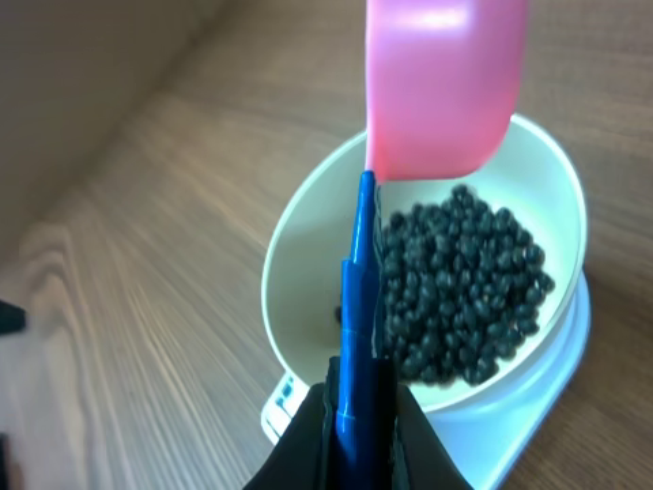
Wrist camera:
So how far away from us is pixel column 193, row 447 in this picture?
=> Approximately 36.3cm
Along the viewing direction, how far away is pixel column 527, row 403?
=> Approximately 21.7cm
How far does pixel column 425, row 108 lie from the point of view of this shot?
=> Approximately 10.6cm
Tell me the distance between the camera and pixel column 210, row 234.
=> Approximately 49.5cm
